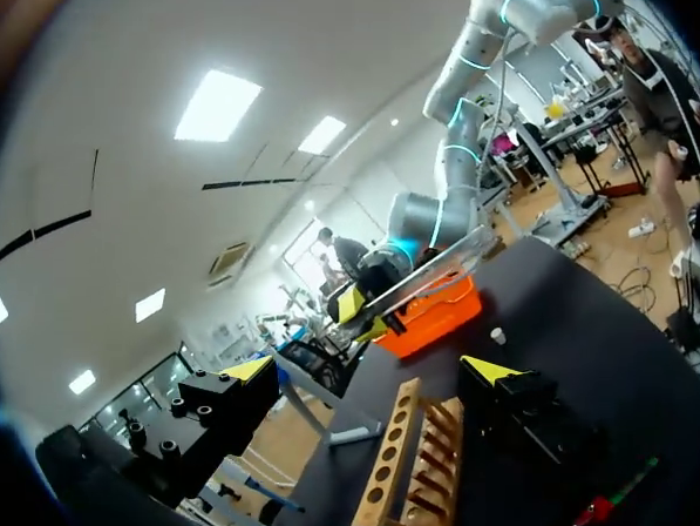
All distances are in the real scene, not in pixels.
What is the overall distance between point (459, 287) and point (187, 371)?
6.02 metres

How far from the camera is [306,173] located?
3.81 metres

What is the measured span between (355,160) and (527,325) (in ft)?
15.41

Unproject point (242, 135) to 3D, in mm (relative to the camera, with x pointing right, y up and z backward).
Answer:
(-1054, 1223, -2013)

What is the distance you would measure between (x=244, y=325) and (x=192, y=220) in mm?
2895

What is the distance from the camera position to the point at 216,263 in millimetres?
3899

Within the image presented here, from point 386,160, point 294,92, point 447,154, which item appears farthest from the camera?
point 386,160

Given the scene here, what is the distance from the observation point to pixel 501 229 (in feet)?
9.77

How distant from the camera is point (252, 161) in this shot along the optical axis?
2.50m

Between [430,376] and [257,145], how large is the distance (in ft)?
8.67

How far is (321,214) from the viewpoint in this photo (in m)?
5.65

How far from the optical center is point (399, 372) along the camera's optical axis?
0.56m

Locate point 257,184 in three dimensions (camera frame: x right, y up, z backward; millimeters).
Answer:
(-1224, 1023, -3006)

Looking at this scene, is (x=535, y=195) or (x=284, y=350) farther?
(x=535, y=195)

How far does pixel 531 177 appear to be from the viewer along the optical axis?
3.32 m

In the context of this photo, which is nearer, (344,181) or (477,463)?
(477,463)

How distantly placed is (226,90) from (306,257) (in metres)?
4.67

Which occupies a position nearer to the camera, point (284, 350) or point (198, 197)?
point (284, 350)

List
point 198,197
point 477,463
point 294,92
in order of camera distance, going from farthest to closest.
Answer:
point 198,197, point 294,92, point 477,463

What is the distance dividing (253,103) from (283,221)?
2.88 m

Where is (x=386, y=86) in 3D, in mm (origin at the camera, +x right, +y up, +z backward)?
(466, 2504, -2851)

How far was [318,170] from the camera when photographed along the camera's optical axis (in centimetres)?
396.9

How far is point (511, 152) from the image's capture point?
3.52 meters
